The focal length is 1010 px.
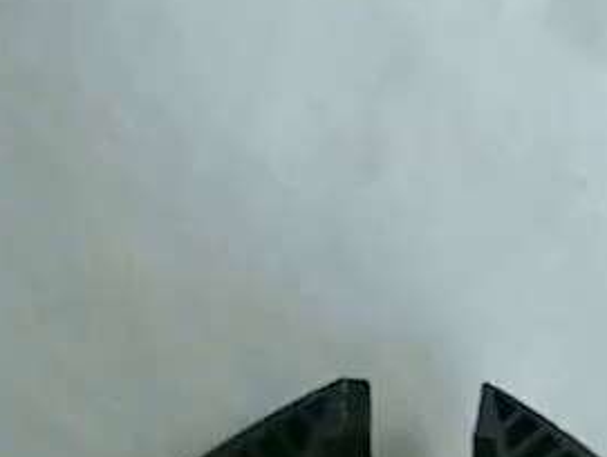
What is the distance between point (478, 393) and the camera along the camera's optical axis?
0.135m

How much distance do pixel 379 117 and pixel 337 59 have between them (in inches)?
0.40

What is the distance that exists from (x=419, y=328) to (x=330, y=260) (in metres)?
0.015

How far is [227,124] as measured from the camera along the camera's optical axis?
0.459ft

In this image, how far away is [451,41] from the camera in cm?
14.0

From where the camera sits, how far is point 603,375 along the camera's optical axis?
129 mm

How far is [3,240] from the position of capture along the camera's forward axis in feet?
0.462

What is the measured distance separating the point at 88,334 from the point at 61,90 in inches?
1.35

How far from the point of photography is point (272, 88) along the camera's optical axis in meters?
0.140

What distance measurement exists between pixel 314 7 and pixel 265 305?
4.2 cm

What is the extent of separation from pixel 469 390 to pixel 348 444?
0.024 metres

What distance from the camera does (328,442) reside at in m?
0.116

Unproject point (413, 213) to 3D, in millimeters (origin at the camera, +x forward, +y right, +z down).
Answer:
(136, 15, -2)

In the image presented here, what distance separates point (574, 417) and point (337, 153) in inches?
1.92

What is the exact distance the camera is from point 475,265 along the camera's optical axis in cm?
13.5

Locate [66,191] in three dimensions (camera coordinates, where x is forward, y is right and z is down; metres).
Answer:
(0.140, -0.031, -0.005)

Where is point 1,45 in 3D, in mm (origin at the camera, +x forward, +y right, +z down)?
(147, -41, -25)

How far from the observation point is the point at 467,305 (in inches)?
5.35
